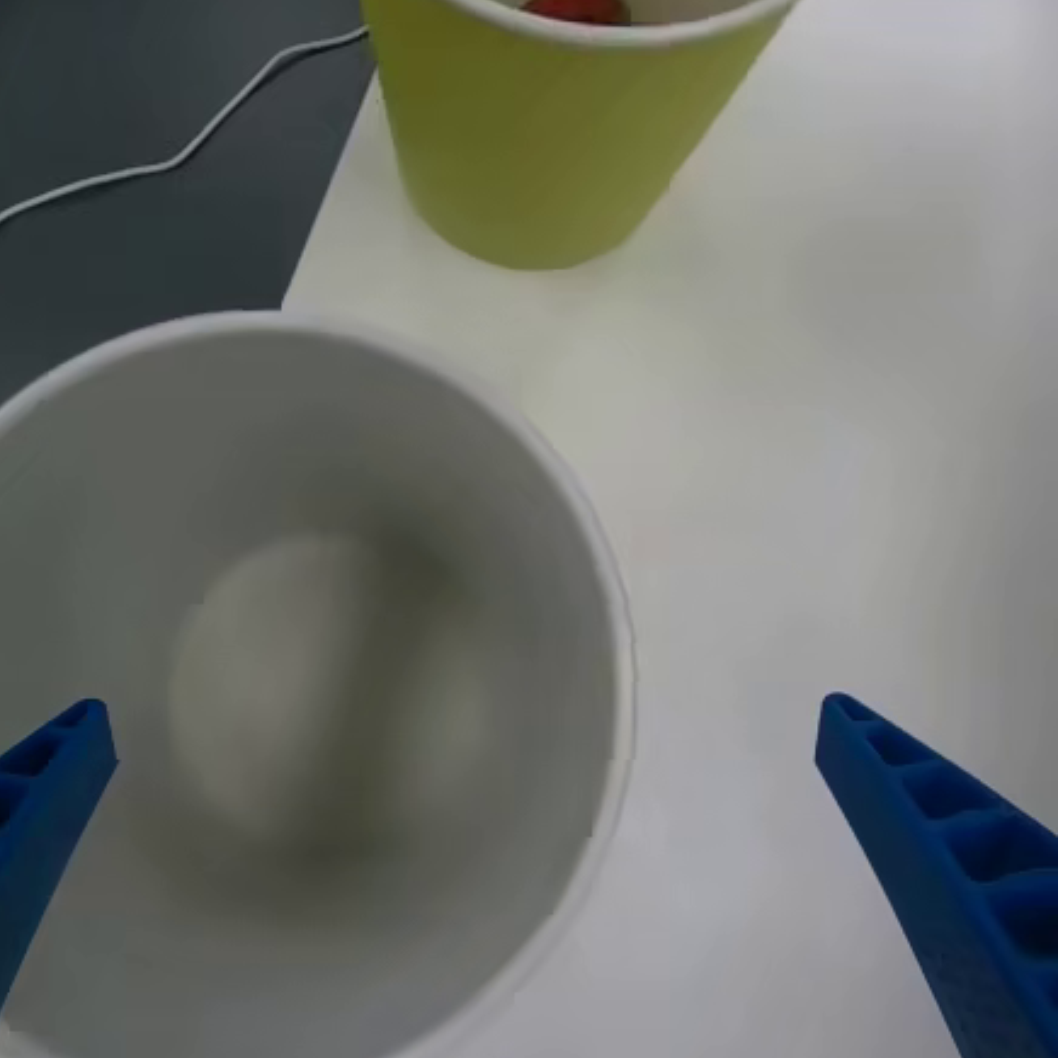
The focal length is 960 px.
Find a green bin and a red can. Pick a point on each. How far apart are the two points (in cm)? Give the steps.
Green bin: at (539, 146), depth ≈ 38.6 cm
Red can: at (573, 1), depth ≈ 50.7 cm
Gap in the image plane ≈ 12.0 cm
Depth gap = 50.7 - 38.6 = 12.1 cm
Total distance = sqrt(gap in the image plane^2 + depth gap^2) = sqrt(12.0^2 + 12.1^2) = 17.0 cm
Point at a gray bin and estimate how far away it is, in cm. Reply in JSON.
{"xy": [598, 644], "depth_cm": 27.6}
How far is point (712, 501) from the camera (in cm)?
51.5
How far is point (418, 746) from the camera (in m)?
0.46
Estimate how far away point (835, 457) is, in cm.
52.5
